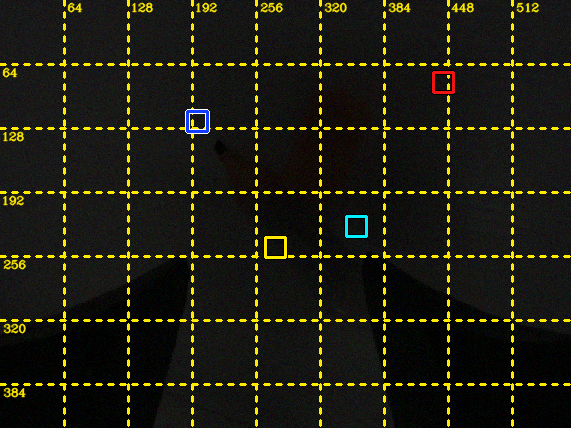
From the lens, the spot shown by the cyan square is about 0.160 metres away.
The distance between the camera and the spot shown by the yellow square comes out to 0.170 metres.
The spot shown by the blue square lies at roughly 0.159 metres from the camera.
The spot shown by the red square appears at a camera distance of 0.121 metres.
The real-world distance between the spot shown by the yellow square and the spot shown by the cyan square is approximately 0.040 metres.
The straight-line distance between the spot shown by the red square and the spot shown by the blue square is 0.102 metres.
